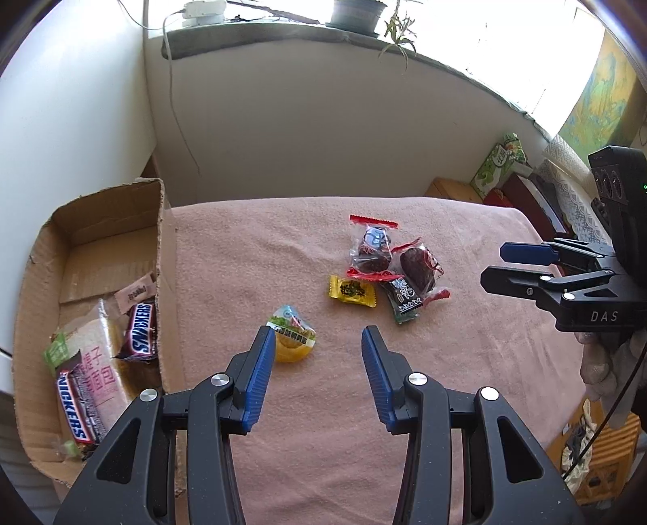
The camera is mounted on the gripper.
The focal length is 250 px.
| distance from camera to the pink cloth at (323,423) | 0.162 m. |
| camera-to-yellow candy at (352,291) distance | 0.227 m. |
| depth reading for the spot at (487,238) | 0.313 m. |
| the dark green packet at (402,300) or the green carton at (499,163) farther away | The green carton. |
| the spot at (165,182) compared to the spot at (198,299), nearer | The spot at (198,299). |
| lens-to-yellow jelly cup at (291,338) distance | 0.185 m. |
